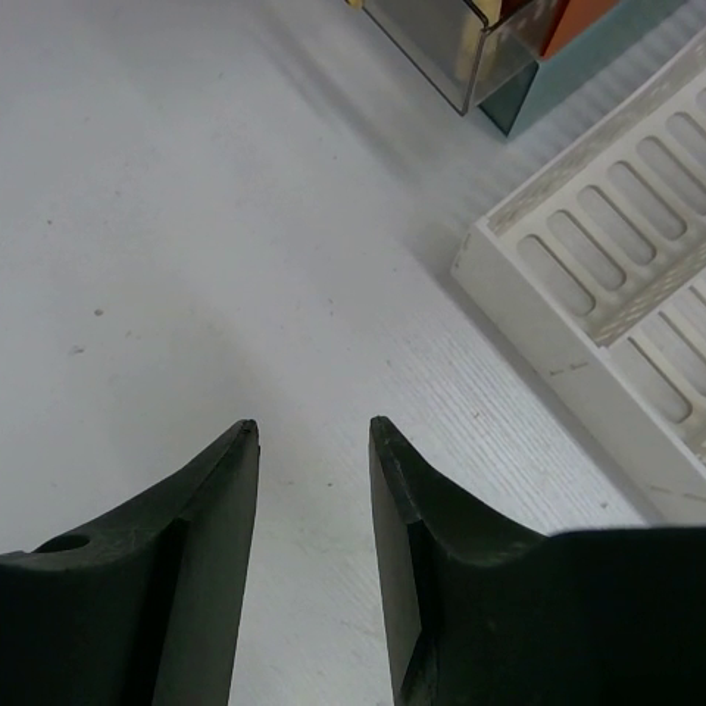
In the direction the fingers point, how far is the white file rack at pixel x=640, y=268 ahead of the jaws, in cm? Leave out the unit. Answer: 17.5
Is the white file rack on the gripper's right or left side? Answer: right
